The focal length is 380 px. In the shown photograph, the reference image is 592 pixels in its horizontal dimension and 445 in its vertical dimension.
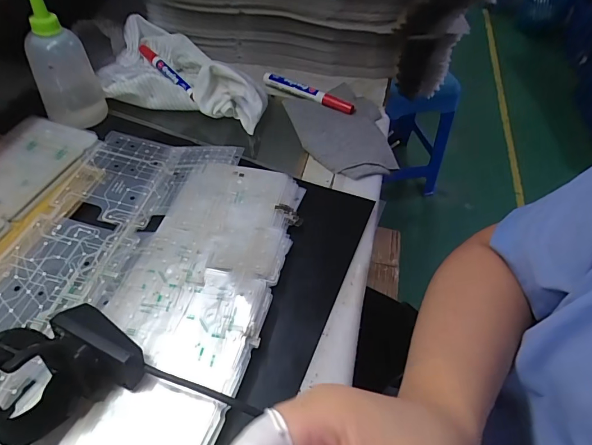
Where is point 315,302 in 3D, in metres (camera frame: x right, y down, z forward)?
(0.017, 0.071, 0.342)

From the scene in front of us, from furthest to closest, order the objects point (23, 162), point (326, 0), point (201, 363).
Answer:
point (326, 0) → point (23, 162) → point (201, 363)

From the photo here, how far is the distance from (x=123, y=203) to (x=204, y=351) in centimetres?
18.6

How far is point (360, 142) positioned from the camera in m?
0.489

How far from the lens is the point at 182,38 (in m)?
0.545

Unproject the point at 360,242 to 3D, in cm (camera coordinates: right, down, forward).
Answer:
(6.5, 2.0, 38.7)

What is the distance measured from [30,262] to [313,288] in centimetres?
25.2

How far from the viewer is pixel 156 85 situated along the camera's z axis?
1.578 ft

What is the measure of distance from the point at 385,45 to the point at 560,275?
41.9 centimetres

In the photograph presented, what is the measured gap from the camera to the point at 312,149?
1.564 ft

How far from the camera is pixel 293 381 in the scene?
11.69 inches

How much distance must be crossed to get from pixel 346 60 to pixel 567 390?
50.2cm

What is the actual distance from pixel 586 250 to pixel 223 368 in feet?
0.908

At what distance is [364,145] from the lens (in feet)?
1.596

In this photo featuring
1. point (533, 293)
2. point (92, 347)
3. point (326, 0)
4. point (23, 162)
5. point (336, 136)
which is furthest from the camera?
point (326, 0)

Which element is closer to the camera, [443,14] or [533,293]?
[533,293]

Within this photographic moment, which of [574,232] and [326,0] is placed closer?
[574,232]

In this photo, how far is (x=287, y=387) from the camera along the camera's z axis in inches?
11.54

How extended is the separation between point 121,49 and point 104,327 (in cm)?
46.9

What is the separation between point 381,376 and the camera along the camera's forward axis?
57.9 centimetres

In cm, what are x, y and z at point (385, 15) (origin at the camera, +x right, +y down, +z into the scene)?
(12.8, -29.6, 54.7)

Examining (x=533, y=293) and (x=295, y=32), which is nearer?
(x=533, y=293)

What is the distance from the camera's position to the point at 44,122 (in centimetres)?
44.0
